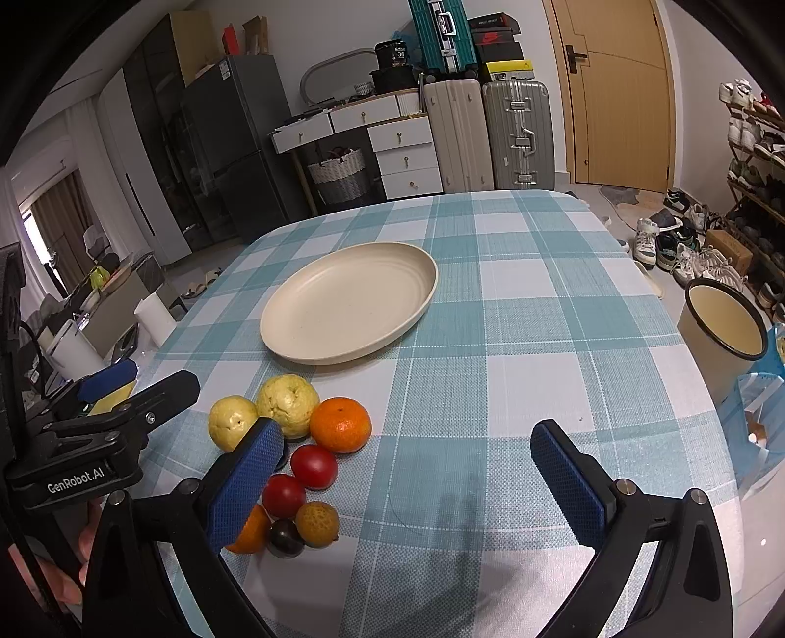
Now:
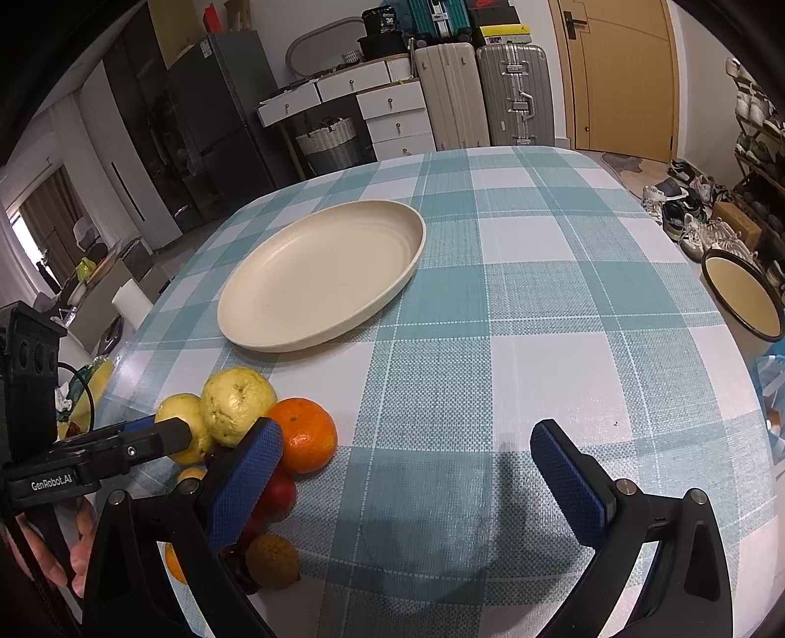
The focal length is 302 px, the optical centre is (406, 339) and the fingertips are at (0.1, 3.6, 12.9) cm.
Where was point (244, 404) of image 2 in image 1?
[297, 402]
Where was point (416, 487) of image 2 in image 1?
[431, 464]
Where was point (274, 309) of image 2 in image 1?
[308, 330]
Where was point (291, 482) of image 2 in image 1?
[333, 460]
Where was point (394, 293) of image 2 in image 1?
[412, 323]
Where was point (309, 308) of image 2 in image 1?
[340, 331]
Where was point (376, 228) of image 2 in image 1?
[394, 267]
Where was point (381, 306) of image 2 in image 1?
[402, 332]
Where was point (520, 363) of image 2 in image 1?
[509, 376]
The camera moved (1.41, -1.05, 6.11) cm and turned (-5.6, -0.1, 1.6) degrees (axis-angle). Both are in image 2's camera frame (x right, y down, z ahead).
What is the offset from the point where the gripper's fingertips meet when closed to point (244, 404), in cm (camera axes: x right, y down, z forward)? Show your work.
Same point in image 1: (297, 402)
Lens distortion: too large to triangulate
Depth ≈ 15.2 cm
Right of the camera ≈ -9.3 cm
Down from the camera ≈ 3.7 cm
Offset = (right, down, depth) - fingertips = (-9.3, 3.7, 15.2) - (0.1, 3.6, 12.9) = (-9.4, 0.1, 2.3) cm
Would the fingertips close on that exact spot? no
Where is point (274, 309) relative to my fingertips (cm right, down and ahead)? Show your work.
Same point in image 1: (308, 330)
Lens distortion: too large to triangulate
Depth ≈ 26.1 cm
Right of the camera ≈ -12.4 cm
Down from the camera ≈ -2.8 cm
Offset = (right, down, depth) - fingertips = (-12.4, -2.8, 26.1) - (0.1, 3.6, 12.9) = (-12.5, -6.4, 13.2) cm
Would the fingertips close on that exact spot? no
